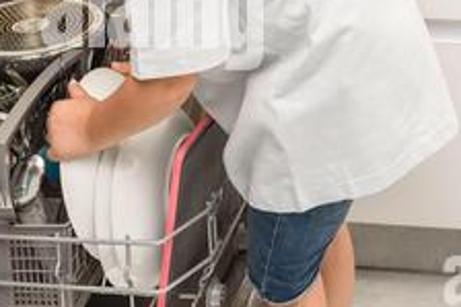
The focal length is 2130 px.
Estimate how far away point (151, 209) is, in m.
2.364
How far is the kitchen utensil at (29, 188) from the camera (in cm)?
237.5
